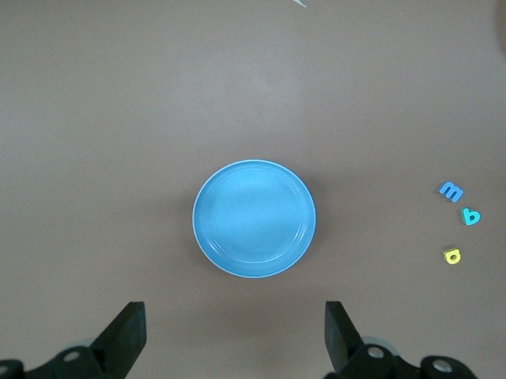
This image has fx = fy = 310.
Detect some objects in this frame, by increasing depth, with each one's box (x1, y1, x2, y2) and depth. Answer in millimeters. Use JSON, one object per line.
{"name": "blue letter m", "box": [439, 182, 463, 202], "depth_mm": 507}
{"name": "blue plate", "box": [193, 160, 315, 278], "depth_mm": 510}
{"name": "turquoise letter b", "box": [461, 208, 481, 226], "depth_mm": 520}

